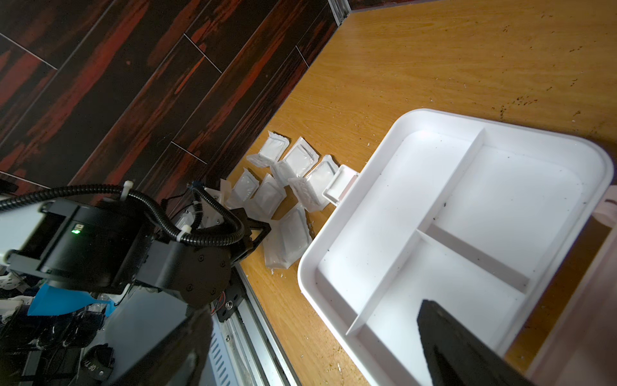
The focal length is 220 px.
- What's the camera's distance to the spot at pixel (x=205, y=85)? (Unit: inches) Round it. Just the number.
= 24
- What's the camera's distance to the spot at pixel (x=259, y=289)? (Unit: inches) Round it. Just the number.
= 16
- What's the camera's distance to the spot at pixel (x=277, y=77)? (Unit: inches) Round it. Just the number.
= 28
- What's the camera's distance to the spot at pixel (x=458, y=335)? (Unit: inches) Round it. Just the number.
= 3
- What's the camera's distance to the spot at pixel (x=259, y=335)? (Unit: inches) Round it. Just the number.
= 15
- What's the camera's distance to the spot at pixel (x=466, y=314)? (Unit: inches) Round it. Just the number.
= 6
